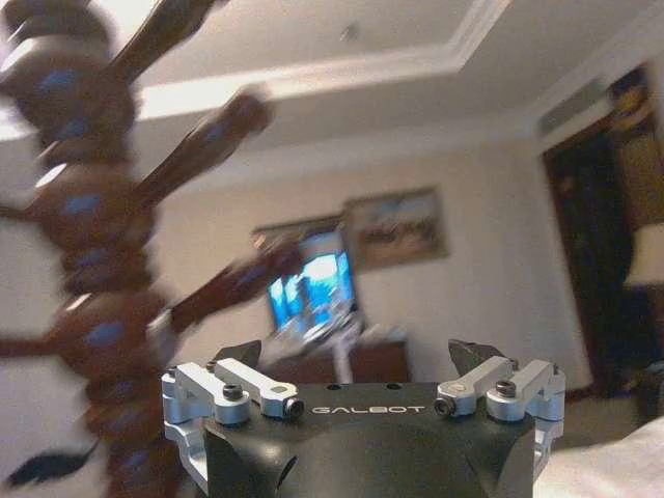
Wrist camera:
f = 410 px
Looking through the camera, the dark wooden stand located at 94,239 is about 28 cm away.
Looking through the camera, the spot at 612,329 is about 330 cm away.
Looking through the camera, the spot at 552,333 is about 345 cm away.
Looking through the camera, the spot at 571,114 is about 307 cm away.
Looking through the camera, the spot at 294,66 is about 240 cm away.
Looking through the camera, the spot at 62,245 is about 28 cm away.
